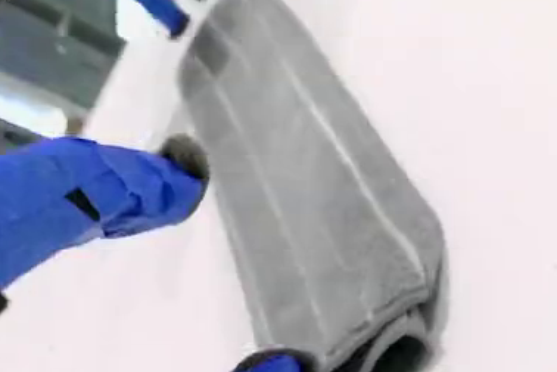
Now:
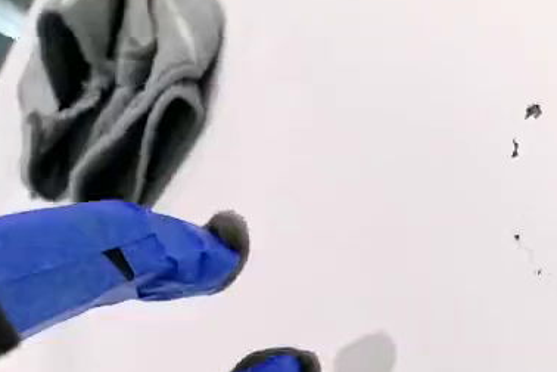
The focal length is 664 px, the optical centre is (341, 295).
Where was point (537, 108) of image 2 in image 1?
out of view
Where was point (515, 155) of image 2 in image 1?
out of view
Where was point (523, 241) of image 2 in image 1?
out of view
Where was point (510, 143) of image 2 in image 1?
out of view
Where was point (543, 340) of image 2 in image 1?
out of view
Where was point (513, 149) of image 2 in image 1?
out of view
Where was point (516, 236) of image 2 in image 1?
out of view
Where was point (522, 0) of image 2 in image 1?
out of view
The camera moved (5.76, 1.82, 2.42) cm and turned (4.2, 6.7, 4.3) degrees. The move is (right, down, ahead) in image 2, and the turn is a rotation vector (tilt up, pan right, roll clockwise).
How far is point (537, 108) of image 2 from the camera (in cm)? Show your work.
In image 1: out of view, so can't triangulate
Estimated depth ≈ 14.5 cm
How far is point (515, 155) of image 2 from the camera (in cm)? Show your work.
In image 1: out of view, so can't triangulate
Estimated depth ≈ 14.7 cm
